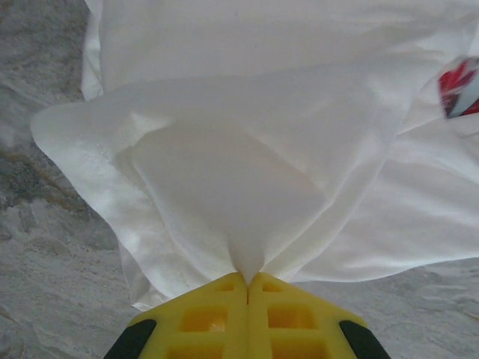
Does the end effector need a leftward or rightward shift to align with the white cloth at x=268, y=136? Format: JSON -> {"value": "right"}
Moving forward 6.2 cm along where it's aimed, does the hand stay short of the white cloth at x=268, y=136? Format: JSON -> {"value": true}
